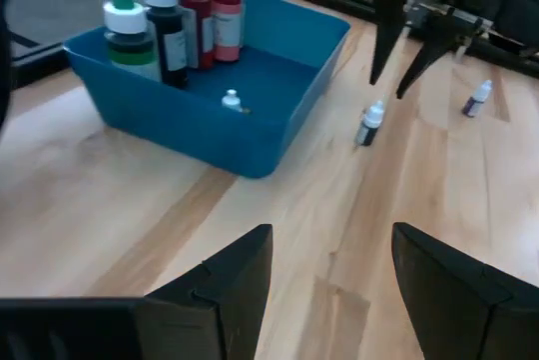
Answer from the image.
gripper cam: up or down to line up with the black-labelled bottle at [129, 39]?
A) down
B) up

B

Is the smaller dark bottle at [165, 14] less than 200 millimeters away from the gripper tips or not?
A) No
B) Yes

A

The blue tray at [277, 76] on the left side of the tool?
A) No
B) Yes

B

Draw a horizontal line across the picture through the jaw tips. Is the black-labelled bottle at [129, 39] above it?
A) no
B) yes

B

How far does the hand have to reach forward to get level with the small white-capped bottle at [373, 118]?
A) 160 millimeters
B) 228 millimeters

B

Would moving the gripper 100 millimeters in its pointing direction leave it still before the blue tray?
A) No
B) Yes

B

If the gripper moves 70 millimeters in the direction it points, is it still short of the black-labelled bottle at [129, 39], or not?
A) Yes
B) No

A

